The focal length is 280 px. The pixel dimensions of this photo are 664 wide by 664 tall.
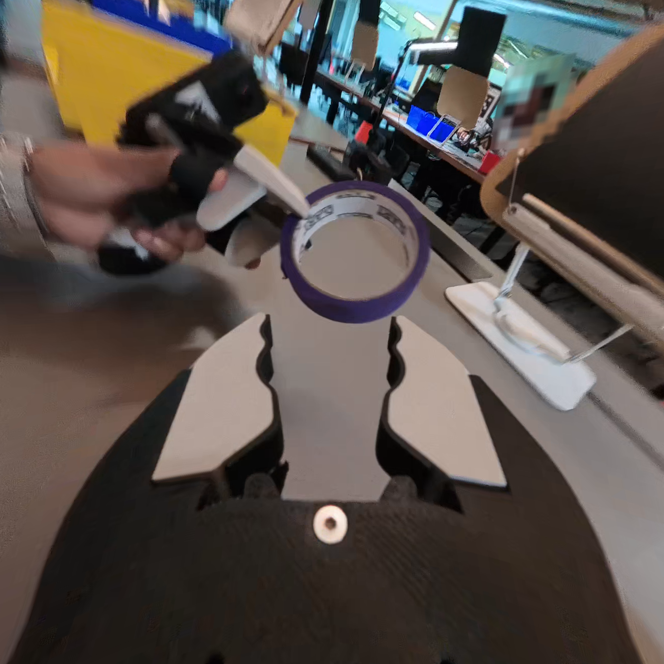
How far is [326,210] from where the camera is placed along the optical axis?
7.82 inches

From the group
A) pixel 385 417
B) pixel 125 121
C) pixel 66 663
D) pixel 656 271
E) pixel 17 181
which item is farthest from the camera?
pixel 656 271

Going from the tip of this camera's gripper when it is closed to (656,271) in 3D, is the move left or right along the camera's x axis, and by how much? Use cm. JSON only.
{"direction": "right", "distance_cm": 30.2}

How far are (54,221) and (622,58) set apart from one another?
55.2 cm

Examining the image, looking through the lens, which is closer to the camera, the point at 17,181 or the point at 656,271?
the point at 17,181

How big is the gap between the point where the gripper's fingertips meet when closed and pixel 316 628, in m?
0.117

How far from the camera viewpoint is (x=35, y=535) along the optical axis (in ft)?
0.418

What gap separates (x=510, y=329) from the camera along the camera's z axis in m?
0.416

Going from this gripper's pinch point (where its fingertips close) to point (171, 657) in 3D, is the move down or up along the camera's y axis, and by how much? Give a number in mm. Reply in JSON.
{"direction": "down", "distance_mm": 50}

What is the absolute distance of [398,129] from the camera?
2045mm

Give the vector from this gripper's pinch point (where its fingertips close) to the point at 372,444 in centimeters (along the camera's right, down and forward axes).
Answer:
(3.3, 9.7, 7.6)

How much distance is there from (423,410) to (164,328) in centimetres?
21.5

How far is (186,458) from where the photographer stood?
0.065 m

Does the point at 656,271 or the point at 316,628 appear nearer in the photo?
the point at 316,628

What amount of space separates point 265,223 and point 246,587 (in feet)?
0.741

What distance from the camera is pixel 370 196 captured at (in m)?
0.190

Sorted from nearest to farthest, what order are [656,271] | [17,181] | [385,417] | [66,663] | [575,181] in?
[66,663]
[385,417]
[17,181]
[656,271]
[575,181]

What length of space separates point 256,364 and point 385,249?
0.420 m

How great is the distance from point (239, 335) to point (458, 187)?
2017 millimetres

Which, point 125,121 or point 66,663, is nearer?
point 66,663

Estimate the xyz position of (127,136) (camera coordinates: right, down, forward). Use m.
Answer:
(-0.160, -0.153, 0.218)

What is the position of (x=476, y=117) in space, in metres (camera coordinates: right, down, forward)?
(0.826, -1.227, 1.591)

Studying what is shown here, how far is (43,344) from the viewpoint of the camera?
0.182m

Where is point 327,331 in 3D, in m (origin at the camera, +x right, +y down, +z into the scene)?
(-0.004, -0.001, 0.288)

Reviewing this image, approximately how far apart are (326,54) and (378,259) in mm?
5551

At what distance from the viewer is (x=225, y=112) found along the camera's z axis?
0.239 metres

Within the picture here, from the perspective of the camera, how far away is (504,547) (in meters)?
0.048
